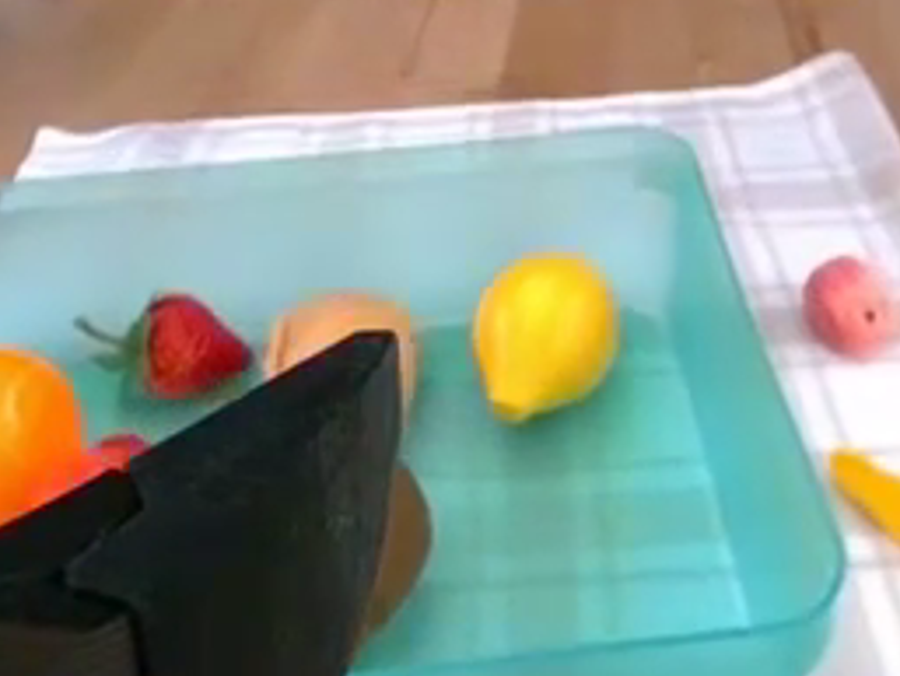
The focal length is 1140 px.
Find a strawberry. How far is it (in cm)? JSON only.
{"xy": [176, 348], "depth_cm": 34.4}
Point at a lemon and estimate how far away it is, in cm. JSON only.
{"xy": [551, 306], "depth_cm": 33.4}
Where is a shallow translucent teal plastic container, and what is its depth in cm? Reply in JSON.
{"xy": [583, 674], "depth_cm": 21.1}
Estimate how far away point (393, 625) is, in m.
0.289
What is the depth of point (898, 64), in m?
0.551
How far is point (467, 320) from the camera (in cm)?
38.5
